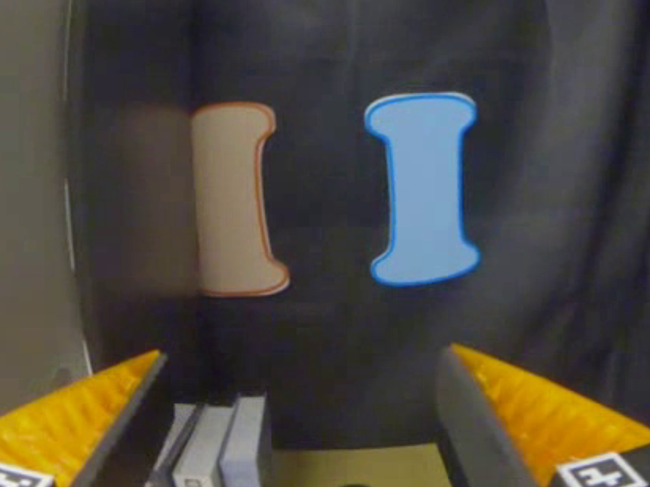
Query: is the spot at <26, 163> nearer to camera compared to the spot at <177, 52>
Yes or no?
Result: yes
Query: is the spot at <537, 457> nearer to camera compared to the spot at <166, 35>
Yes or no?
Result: yes
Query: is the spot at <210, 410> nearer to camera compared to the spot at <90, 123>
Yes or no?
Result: no
